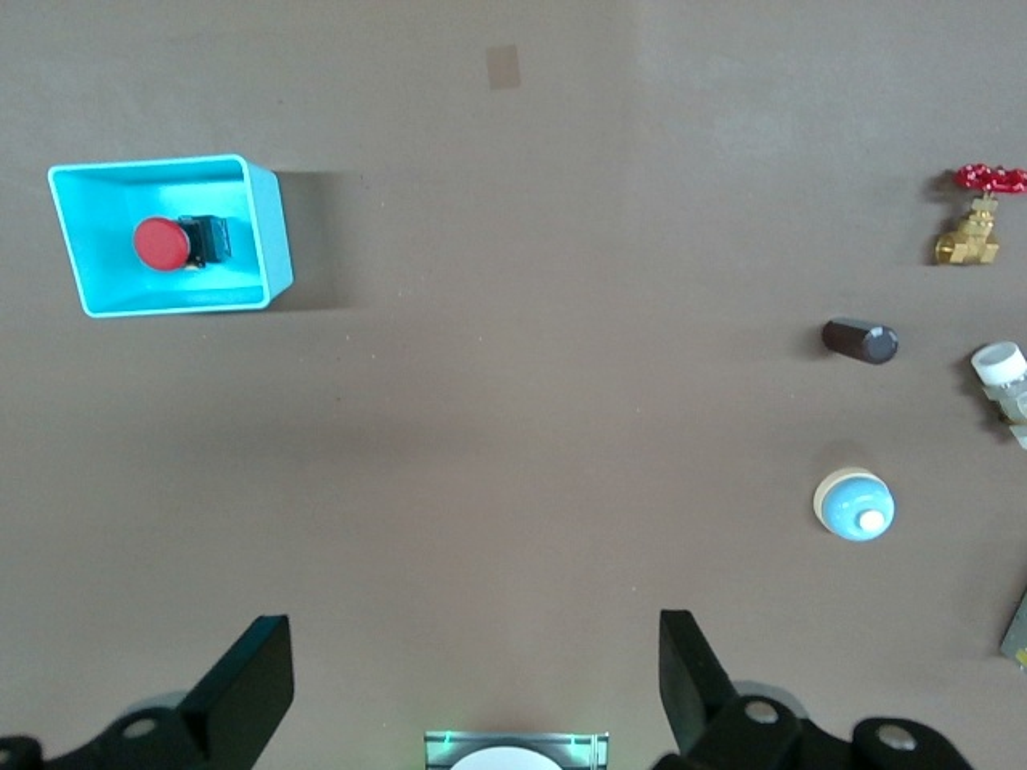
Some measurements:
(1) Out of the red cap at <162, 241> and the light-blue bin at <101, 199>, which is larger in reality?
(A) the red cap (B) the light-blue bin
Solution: B
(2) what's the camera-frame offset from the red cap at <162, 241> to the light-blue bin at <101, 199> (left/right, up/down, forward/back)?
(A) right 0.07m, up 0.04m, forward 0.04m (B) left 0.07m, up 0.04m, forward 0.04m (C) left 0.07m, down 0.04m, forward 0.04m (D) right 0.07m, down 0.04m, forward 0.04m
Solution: B
